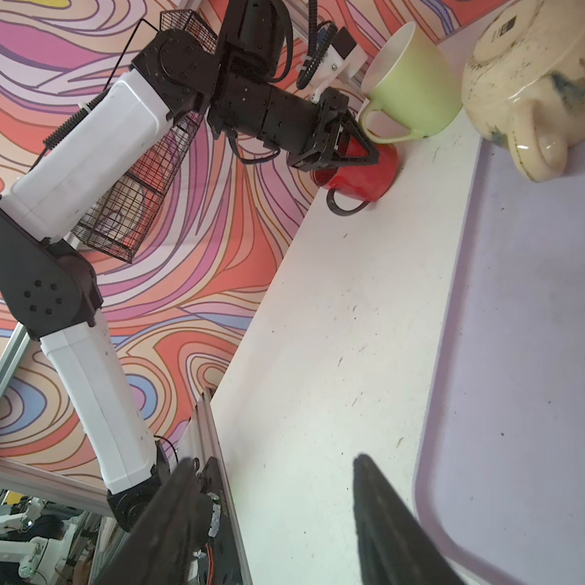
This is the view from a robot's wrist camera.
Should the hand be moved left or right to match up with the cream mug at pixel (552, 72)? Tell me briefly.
From what I can see, right.
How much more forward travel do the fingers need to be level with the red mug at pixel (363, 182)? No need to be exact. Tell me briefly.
15 in forward.
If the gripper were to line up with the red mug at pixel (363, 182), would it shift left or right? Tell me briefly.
right
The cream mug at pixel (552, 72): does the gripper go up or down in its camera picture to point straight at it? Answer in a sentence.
The answer is up.
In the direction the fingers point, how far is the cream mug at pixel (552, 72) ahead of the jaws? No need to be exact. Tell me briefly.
About 8 in along the axis.
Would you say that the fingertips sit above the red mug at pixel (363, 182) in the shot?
No.
